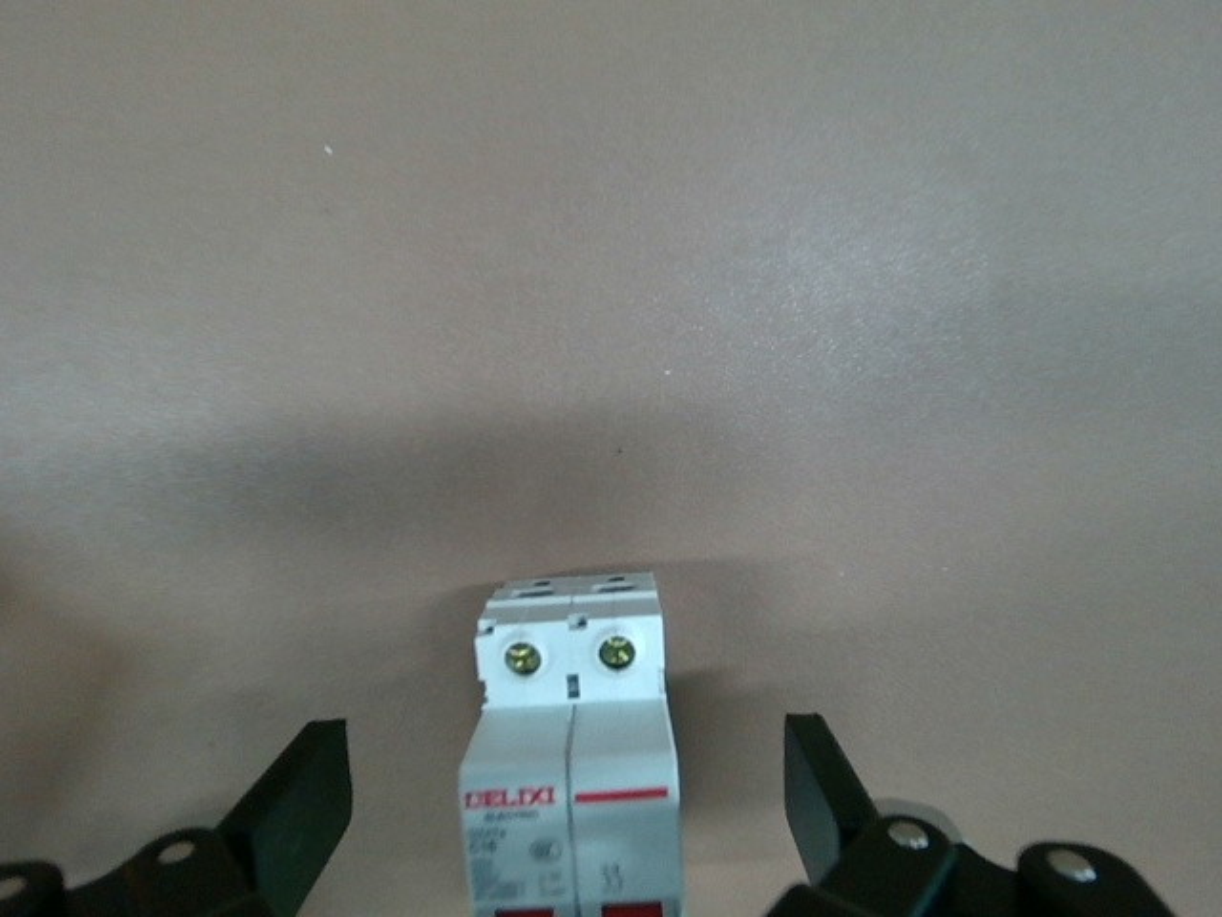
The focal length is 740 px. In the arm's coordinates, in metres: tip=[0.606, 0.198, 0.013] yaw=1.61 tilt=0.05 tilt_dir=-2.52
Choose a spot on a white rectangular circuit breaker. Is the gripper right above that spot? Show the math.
White rectangular circuit breaker: at (569, 768)
Going straight down, the gripper lands at: (566, 730)
Error right in the picture ≈ 0.004 m
Error up in the picture ≈ 0.012 m (measured in the arm's xy plane; from this camera angle, the point appears below the landing spot)
Picture right, in the arm's axes = (cos(yaw), sin(yaw)) = (cos(1.61), sin(1.61)) = (-0.039, 0.999)
Picture up, in the arm's axes = (-sin(yaw), cos(yaw)) = (-0.999, -0.039)
Move = error right × picture right + error up × picture up = 0.004 × (-0.039, 0.999) + 0.012 × (-0.999, -0.039) = (-0.012, 0.004) m
Target = tip + move = (0.606, 0.198) + (-0.012, 0.004) = (0.594, 0.202) m
Length of the move = √((-0.012)² + 0.004²) = 0.013 m
Lined up (within 0.02 m)? 0.013 < 0.02, so yes
